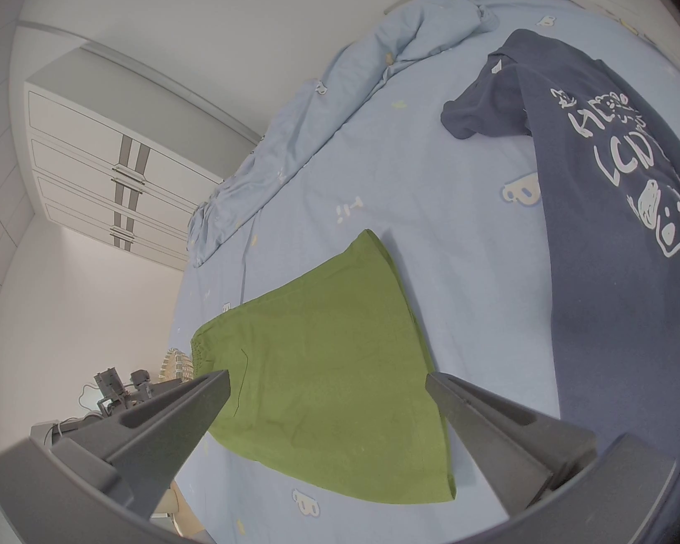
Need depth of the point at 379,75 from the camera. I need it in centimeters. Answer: 37.3 cm
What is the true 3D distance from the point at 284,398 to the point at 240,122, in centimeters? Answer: 168.6 cm
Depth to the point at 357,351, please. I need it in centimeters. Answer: 21.5 cm
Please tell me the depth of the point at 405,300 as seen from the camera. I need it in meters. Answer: 0.207 m
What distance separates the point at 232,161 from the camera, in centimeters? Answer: 117.4 cm
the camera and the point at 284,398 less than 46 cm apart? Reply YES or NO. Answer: YES
